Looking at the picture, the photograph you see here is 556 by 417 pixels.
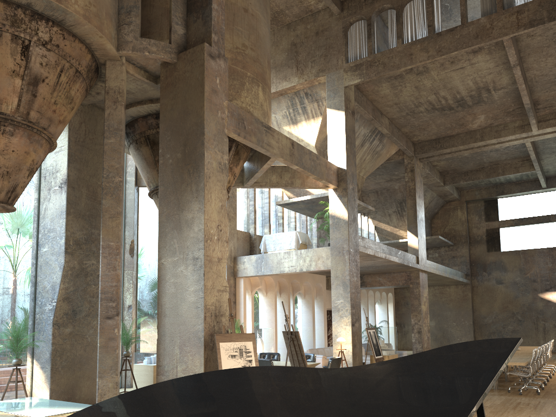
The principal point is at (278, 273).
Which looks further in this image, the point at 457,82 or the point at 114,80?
the point at 457,82

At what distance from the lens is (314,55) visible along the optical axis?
595 inches

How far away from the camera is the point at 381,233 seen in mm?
27961

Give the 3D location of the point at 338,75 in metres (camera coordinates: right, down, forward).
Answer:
(1.85, -6.02, 14.56)

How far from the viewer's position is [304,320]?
67.8 feet

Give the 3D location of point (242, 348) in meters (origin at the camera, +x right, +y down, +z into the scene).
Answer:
(-0.57, 1.20, 7.61)

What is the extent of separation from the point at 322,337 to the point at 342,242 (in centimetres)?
820

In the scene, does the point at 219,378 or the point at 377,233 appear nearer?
the point at 219,378

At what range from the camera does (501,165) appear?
77.6 feet

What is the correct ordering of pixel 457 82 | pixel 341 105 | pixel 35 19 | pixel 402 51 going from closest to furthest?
pixel 35 19 < pixel 402 51 < pixel 341 105 < pixel 457 82

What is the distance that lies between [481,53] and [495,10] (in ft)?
4.62

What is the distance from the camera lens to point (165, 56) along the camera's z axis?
8.37 m

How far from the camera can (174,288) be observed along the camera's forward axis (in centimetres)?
807

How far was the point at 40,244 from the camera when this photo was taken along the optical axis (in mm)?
10042

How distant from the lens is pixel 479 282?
90.6 ft

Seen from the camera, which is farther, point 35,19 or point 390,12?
point 390,12

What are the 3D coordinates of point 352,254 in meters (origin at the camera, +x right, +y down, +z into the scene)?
(2.20, -0.55, 14.06)

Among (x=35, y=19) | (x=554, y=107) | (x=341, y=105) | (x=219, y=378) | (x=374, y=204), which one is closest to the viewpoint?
(x=219, y=378)

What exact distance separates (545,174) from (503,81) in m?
11.9

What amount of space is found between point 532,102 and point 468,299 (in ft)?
43.7

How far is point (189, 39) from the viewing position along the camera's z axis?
8.64 metres

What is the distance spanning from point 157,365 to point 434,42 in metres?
11.2

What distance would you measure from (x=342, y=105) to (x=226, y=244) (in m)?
8.16
